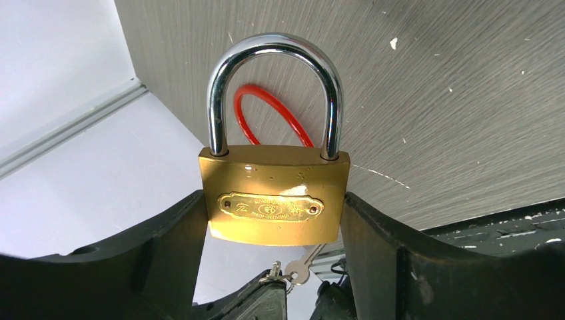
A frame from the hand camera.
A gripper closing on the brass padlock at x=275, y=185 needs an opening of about 5.5 cm.
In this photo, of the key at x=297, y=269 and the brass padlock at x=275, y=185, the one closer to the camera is the brass padlock.
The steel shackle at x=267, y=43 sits 10.3 cm from the camera.
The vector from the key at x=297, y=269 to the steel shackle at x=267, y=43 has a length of 16.7 cm.
